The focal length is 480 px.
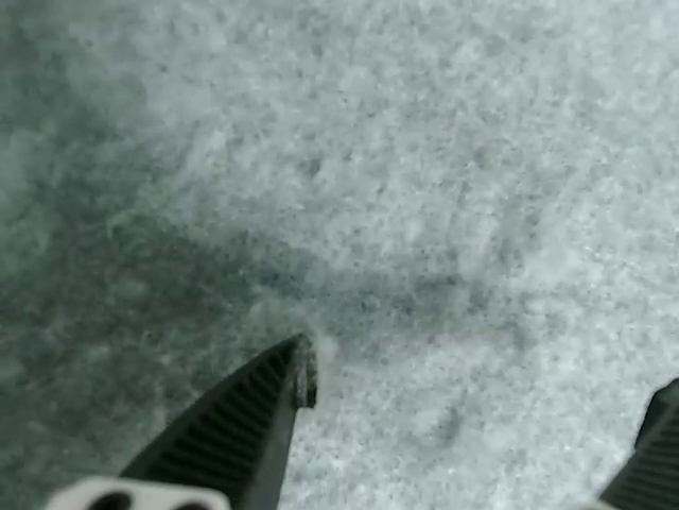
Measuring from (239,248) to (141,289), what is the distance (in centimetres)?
2.7

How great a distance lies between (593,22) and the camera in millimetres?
161

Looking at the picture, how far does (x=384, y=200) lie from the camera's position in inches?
5.54

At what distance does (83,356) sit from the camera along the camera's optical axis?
0.399 ft

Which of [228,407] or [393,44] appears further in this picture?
[393,44]

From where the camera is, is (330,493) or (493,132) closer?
(330,493)

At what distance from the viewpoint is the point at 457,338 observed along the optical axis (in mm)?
141

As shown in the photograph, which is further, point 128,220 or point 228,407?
point 128,220

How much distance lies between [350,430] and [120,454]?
0.194 ft

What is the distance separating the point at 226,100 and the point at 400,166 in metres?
0.053

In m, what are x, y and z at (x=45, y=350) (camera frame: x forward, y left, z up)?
(0.120, 0.077, -0.024)

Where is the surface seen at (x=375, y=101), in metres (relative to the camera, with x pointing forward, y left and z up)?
(0.143, -0.007, 0.046)

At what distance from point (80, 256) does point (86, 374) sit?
0.098ft

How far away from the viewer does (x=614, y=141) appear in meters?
0.159

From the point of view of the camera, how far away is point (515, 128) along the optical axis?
152 millimetres

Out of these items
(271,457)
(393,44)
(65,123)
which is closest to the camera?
(271,457)

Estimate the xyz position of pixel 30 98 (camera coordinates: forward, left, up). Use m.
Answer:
(0.124, 0.084, 0.041)

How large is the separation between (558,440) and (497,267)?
0.055m

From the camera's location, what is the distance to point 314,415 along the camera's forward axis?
0.131 m

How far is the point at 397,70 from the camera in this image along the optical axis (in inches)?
5.71

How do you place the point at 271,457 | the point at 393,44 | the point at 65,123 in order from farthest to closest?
the point at 393,44 > the point at 65,123 > the point at 271,457

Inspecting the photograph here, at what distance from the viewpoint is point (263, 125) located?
136 mm

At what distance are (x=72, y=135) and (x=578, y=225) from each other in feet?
0.489
